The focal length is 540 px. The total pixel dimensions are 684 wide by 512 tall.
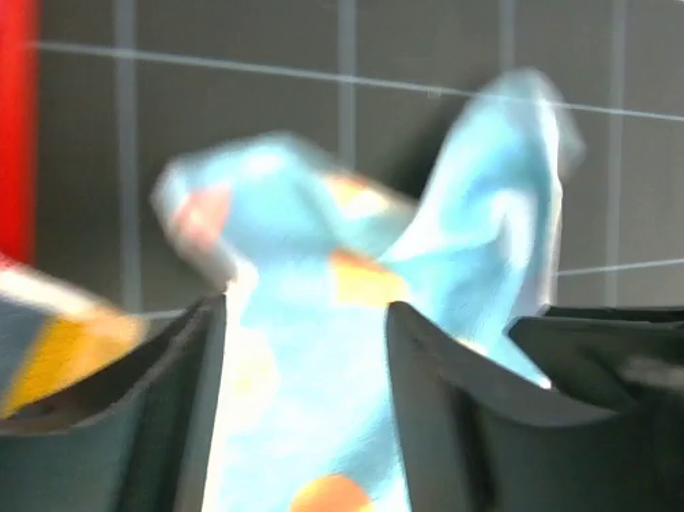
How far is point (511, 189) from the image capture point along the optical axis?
321 mm

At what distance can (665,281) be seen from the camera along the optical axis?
16.28 inches

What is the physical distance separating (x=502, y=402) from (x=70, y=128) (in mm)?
195

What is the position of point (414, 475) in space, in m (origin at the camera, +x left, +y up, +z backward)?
(-0.014, -0.043, -0.105)

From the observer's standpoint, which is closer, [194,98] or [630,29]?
[194,98]

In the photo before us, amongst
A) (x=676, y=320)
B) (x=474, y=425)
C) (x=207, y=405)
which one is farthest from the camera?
(x=676, y=320)

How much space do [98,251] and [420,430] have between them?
0.535 feet

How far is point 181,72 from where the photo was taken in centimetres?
22.3

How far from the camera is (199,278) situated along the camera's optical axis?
0.23 meters

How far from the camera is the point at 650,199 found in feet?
1.30

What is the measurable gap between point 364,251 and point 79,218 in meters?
0.13

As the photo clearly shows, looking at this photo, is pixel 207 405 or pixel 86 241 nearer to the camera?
pixel 207 405

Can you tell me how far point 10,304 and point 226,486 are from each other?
0.510ft

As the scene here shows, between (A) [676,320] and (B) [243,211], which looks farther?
(A) [676,320]

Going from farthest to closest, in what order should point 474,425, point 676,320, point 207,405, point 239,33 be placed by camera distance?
point 676,320, point 239,33, point 207,405, point 474,425

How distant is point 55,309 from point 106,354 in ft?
0.06

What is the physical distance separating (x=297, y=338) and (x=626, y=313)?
17.2cm

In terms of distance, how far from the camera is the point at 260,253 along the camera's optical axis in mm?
240

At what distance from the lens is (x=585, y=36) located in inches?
13.77

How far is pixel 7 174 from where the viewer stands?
13.0 cm

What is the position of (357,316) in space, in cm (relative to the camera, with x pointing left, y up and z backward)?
(-0.8, -3.0, -27.1)

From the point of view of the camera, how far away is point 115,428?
2.46 inches

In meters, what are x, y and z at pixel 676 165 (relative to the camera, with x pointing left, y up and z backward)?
(-0.252, 0.069, -0.410)
